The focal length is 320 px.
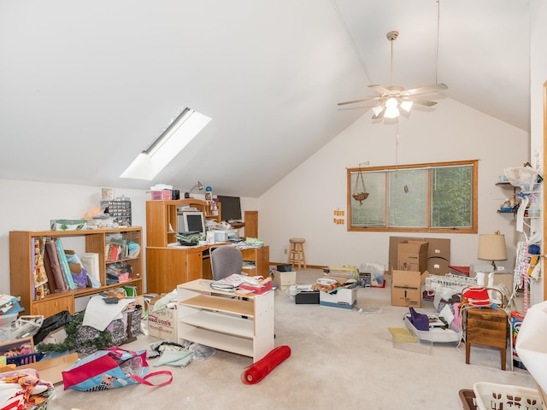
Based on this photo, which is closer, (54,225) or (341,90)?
(54,225)

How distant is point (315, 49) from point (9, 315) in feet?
12.8

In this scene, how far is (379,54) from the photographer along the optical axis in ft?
13.5

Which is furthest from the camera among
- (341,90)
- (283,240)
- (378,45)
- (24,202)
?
(283,240)

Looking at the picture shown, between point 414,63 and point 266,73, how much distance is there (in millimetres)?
2239

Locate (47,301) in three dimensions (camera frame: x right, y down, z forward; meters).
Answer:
(-2.12, 0.90, 2.96)

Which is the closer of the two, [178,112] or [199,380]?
[199,380]

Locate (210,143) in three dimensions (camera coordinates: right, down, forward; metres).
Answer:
(-0.87, -0.85, 4.38)

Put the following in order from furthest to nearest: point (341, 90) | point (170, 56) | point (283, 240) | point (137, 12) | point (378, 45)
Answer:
point (283, 240), point (341, 90), point (378, 45), point (170, 56), point (137, 12)

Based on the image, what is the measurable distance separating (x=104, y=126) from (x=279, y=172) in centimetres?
413

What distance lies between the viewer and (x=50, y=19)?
2002 mm

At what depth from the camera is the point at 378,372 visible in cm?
254

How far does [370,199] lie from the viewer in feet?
20.9

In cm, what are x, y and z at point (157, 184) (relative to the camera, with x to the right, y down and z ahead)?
(-172, -31, 467)

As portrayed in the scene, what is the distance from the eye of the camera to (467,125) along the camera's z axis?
5551 mm

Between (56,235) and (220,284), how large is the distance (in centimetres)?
186

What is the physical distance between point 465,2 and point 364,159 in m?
3.75

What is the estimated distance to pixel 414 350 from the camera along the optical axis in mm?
2924

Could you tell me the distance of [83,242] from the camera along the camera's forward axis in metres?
3.76

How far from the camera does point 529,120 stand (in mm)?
4582

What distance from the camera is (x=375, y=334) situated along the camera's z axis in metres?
3.33

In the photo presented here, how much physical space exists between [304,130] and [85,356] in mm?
4380

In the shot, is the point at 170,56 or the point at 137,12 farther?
the point at 170,56
